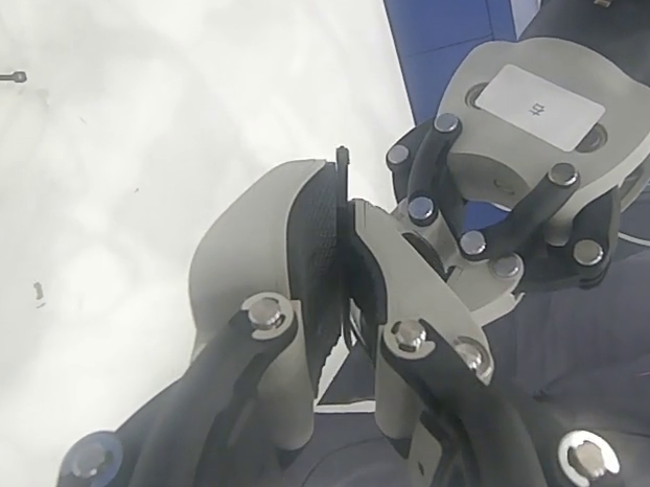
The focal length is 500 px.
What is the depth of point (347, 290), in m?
0.121
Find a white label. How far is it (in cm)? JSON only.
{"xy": [537, 106], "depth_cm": 16.9}
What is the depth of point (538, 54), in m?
0.175
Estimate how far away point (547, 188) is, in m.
0.151
